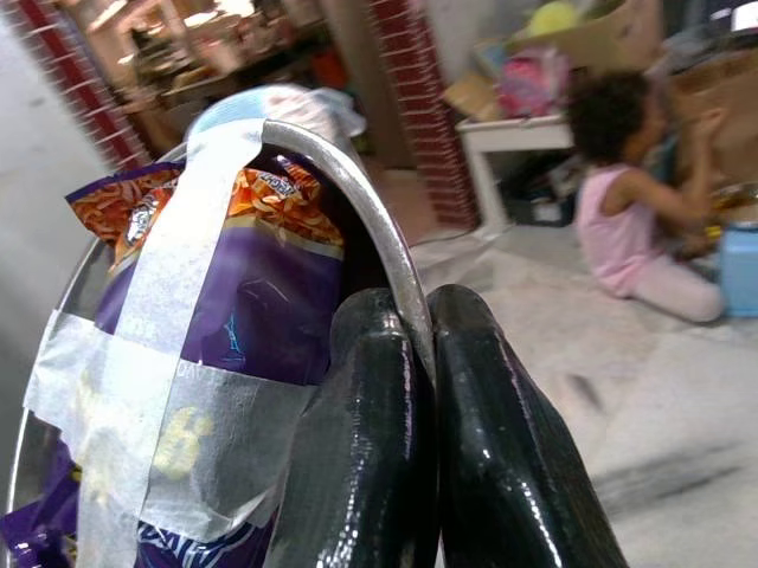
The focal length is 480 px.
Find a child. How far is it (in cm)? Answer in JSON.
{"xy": [648, 271], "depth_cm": 113.2}
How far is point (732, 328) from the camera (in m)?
1.010
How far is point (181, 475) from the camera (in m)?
0.103
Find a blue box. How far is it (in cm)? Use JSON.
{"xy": [738, 241], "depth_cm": 98.3}
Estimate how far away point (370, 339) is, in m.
0.072
